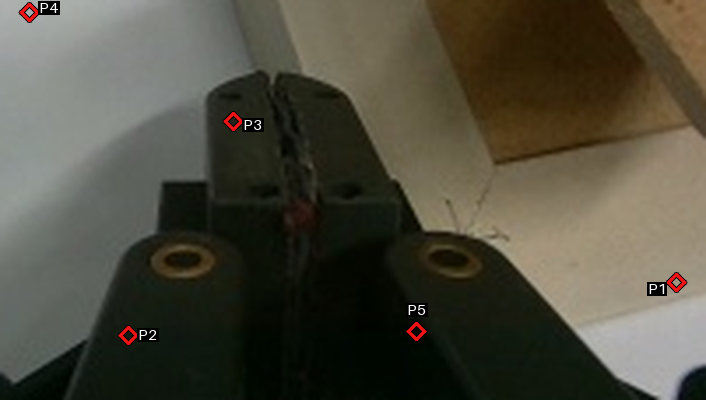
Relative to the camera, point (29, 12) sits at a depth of 0.138 m.
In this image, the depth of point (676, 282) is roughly 0.173 m.
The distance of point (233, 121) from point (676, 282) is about 0.114 m.
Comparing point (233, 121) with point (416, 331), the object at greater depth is point (233, 121).
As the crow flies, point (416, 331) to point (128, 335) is 0.024 m.
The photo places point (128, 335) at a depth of 0.061 m.
